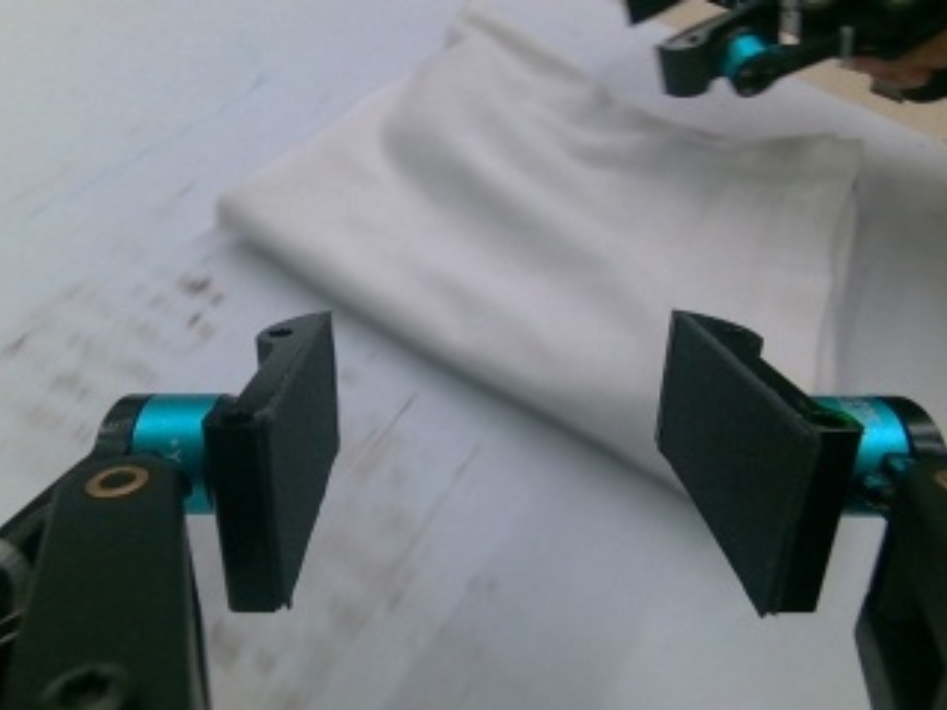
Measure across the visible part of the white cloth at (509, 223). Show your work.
True span ~ 19.6 cm
Edge pixels: (298, 151), (827, 332)
Apparent span = sqrt((827 - 298)**2 + (332 - 151)**2) = 559 px
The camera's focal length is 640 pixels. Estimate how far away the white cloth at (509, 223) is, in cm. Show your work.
Distance from the camera = focal length * true span / apparent span = 640 * 19.6 / 559 = 22.4 cm
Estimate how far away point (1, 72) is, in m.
0.249
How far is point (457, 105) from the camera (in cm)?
24.3
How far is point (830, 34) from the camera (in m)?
0.210
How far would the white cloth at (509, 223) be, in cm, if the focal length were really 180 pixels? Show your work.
Distance from the camera = focal length * true span / apparent span = 180 * 19.6 / 559 = 6.3 cm
